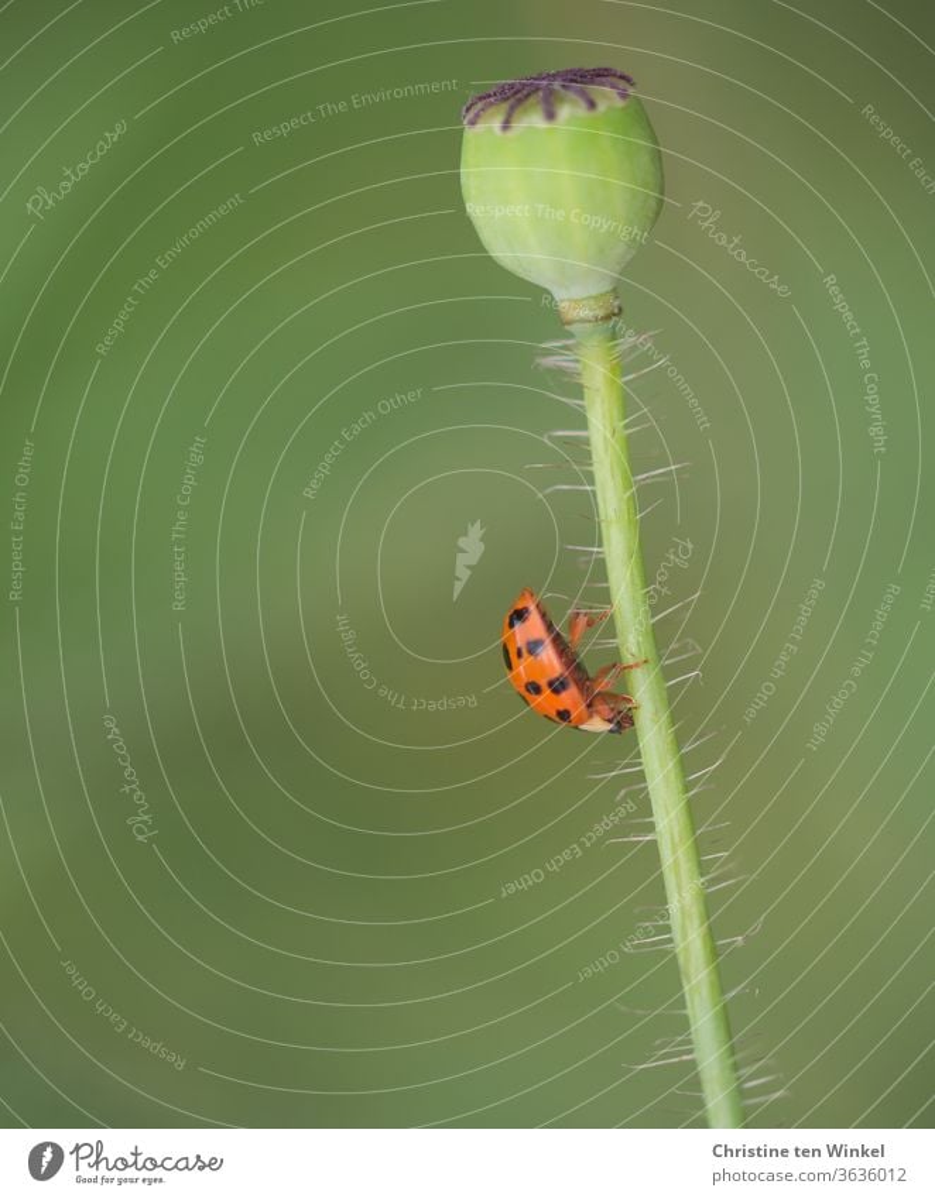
range to the hairy stem seen at x=656, y=727: 0.09 m
the spot at pixel x=585, y=170 distance from viewpoint: 0.09 m
the poppy seed capsule observed depth: 0.09 m
straight-line distance the hairy stem seen at x=656, y=727 to the dark crown on seed pod seen at x=548, y=92: 0.03 m
camera range to the dark crown on seed pod: 0.09 m
camera-to-spot at pixel x=688, y=933 distance: 0.10 m
spatial distance the poppy seed capsule seen at x=562, y=182 to the spot at pixel x=688, y=933: 0.04 m
